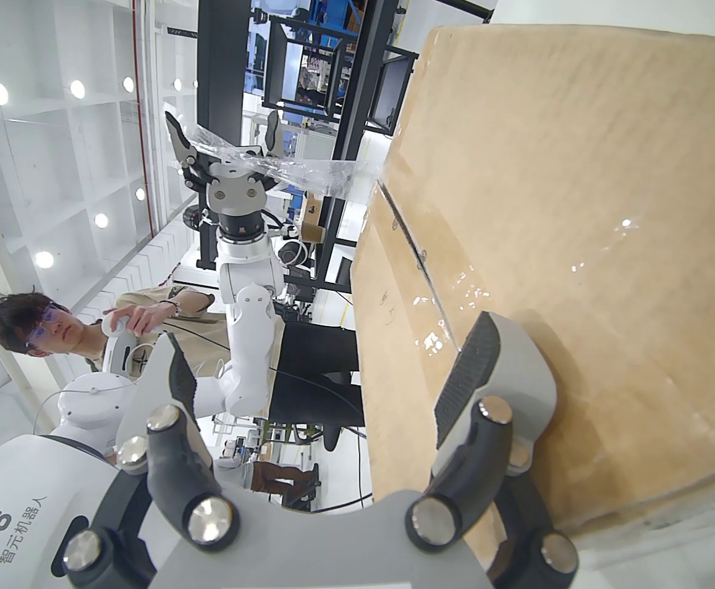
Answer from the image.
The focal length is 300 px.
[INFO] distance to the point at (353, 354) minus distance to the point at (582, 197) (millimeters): 820
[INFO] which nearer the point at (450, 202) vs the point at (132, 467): point at (132, 467)
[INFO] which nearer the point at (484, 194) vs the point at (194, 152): point at (484, 194)
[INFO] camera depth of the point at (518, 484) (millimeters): 78
